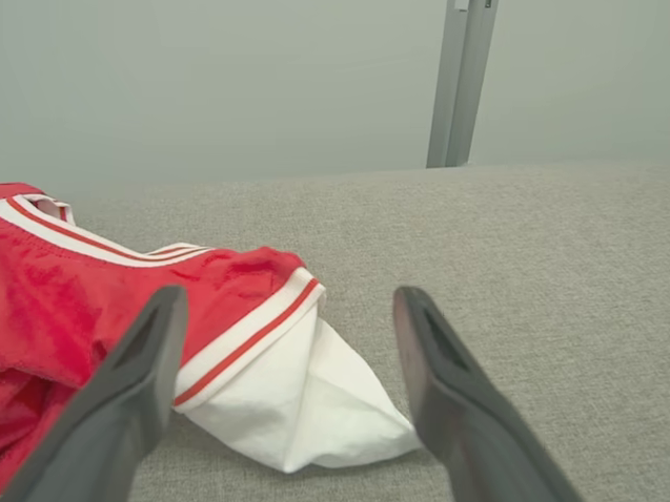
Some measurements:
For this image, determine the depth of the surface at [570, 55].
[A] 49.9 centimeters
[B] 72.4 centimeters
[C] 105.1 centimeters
B

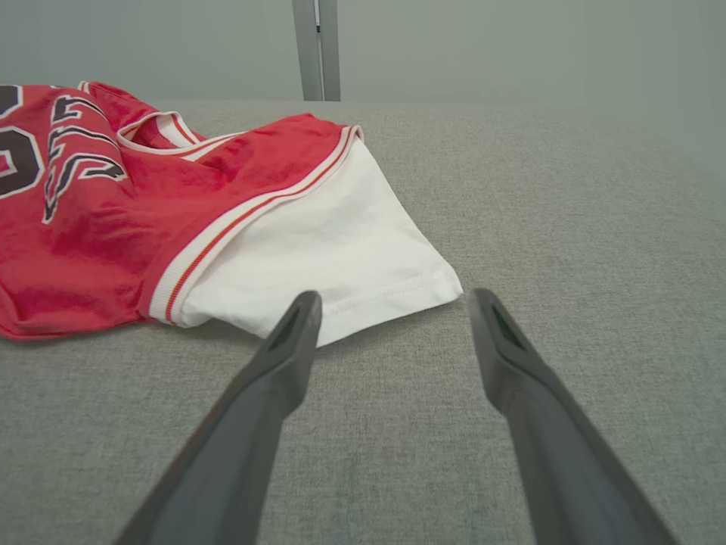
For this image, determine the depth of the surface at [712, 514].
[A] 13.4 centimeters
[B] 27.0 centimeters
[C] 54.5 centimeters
A

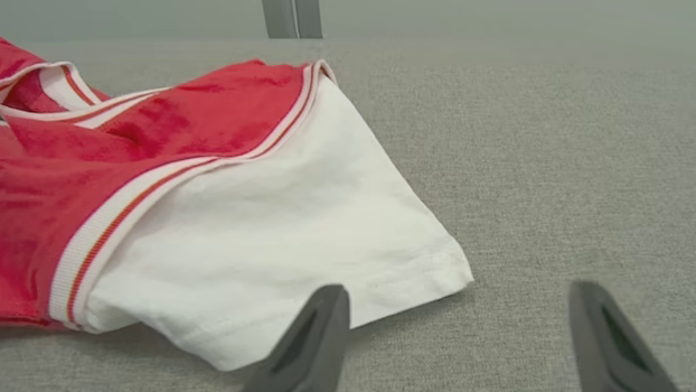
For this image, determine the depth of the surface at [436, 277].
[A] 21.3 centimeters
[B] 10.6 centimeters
A

